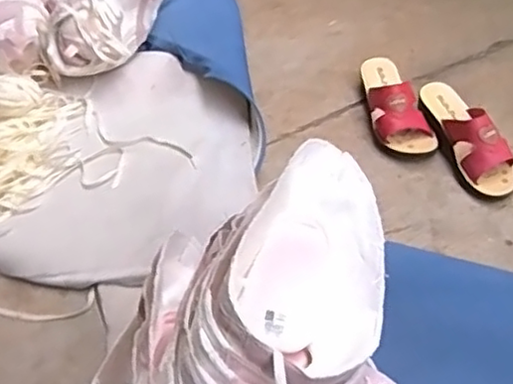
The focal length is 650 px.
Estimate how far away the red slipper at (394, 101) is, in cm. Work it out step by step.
Opposite edges: (368, 59), (414, 157)
Real span parallel to the image plane: about 18.0 cm
Apparent span = sqrt((414 - 368)^2 + (157 - 59)^2) = 108 px
Depth = focal length * real span / apparent span = 650 * 18.0 / 108 = 108.3 cm
